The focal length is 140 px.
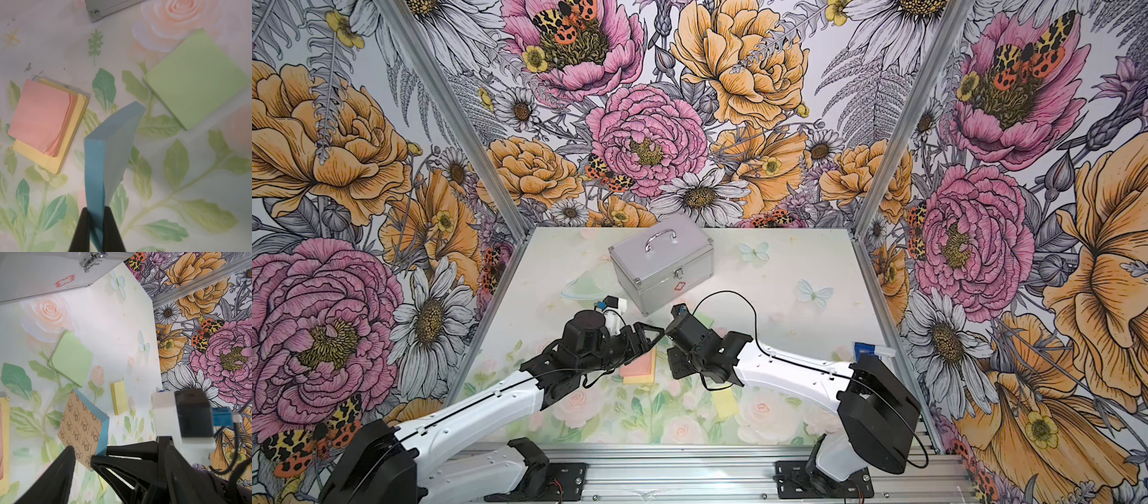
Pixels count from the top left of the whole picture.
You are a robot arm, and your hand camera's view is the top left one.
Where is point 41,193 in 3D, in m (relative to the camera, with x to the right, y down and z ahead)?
(-0.119, 0.089, 0.175)

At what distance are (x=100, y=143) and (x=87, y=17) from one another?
0.207 m

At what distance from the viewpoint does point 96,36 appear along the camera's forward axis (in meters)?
0.196

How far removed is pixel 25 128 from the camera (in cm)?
16.3

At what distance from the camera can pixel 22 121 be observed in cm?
16.4

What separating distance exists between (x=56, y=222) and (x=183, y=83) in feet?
0.762

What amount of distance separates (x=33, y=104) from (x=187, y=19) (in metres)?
0.217

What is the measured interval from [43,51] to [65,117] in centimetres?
11.2

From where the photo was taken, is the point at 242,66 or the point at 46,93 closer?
the point at 46,93

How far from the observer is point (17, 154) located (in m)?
0.180

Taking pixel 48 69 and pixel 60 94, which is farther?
pixel 48 69

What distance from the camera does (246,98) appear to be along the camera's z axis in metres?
0.186

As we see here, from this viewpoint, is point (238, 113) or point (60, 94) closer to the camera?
point (60, 94)

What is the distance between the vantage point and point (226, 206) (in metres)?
0.175

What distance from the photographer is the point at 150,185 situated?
177mm

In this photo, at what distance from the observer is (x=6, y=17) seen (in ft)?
0.665

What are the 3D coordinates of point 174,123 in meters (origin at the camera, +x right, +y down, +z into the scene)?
(0.054, -0.003, 0.184)
